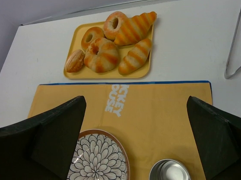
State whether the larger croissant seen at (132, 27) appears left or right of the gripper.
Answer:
Left, that's it.
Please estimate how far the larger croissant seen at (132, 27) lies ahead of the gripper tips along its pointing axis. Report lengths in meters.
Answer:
Looks like 0.351 m.
